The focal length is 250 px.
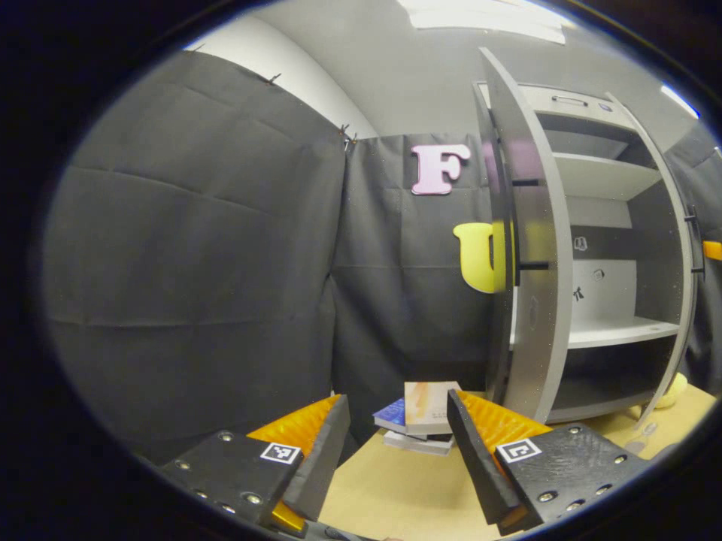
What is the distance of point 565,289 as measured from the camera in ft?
0.51

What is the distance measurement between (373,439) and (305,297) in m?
0.64

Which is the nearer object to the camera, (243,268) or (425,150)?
(243,268)

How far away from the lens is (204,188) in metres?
0.58

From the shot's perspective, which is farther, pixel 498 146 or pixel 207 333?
pixel 207 333

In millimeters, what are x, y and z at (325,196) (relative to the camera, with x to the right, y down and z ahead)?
(-171, -385, 1055)

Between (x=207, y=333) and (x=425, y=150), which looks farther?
(x=425, y=150)

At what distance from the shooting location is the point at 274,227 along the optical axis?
827 mm

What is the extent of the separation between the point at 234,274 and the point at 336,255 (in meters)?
0.50

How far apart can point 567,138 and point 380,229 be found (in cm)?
84.2

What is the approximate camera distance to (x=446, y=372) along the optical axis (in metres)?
0.85

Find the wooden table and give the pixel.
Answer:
(392, 495)

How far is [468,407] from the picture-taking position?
0.11 m

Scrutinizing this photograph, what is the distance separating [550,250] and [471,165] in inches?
36.45

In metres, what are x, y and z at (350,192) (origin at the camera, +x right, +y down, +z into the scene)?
(-0.061, -0.432, 1.124)

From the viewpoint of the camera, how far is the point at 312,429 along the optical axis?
0.10m

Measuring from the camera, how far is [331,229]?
108.9 centimetres

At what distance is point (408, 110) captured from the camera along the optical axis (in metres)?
2.26
